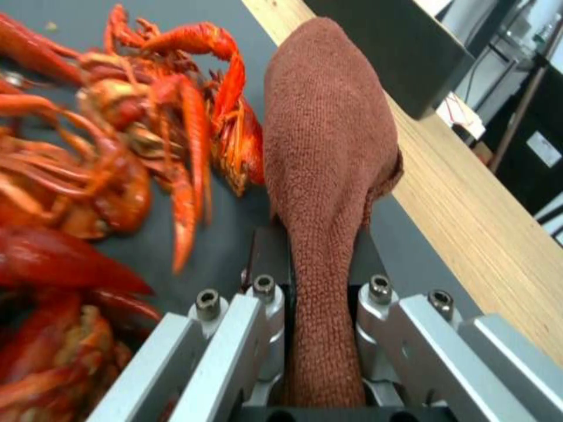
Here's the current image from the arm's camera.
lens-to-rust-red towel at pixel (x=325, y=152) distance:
11 cm
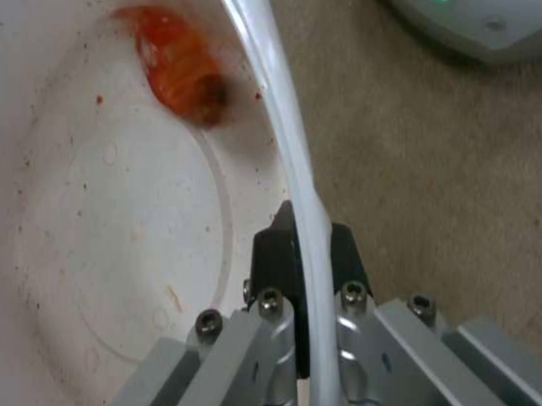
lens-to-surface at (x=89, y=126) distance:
19 cm
